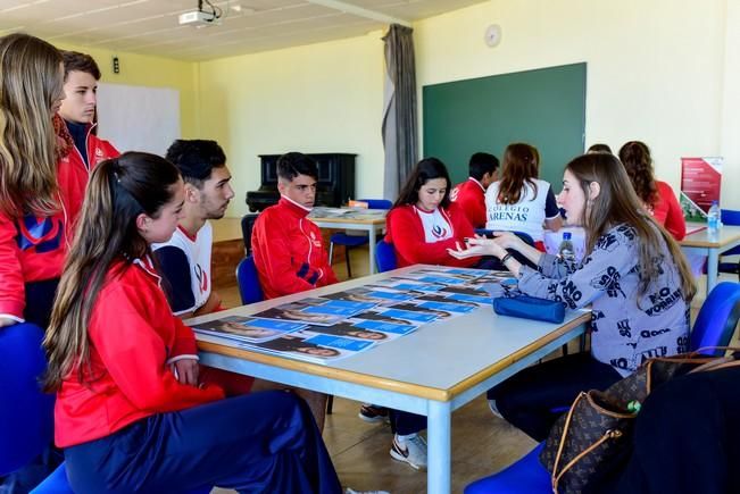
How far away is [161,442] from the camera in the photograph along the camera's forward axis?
1.28 metres

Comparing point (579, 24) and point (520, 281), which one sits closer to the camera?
point (520, 281)

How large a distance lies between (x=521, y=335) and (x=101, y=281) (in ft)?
3.15

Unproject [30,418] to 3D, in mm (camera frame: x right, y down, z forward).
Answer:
(-710, 359, 1330)

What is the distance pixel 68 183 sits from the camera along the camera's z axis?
1916 millimetres

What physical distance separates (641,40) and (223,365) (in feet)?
16.4

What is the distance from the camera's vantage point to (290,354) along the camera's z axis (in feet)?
4.57

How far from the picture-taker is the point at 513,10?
606 cm

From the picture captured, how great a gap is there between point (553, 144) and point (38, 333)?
5392mm

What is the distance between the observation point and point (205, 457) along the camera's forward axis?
1.30m

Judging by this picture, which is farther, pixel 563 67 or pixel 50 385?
pixel 563 67

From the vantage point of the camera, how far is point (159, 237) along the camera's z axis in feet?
4.81

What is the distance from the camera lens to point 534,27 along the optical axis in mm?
5941

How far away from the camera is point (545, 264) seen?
219 cm

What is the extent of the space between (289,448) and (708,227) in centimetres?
349

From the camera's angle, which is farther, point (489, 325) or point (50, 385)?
point (489, 325)

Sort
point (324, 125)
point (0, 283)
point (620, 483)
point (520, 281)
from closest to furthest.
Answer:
point (620, 483), point (0, 283), point (520, 281), point (324, 125)

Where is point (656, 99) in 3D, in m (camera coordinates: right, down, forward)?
(2.38, -1.23, 5.29)

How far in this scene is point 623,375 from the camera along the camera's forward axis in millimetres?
1744

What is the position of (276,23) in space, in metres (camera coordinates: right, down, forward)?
(-1.05, -2.53, 7.20)

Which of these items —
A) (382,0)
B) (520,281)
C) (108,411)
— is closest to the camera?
(108,411)

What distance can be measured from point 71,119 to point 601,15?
4.80 meters

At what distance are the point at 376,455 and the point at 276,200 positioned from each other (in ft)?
19.7
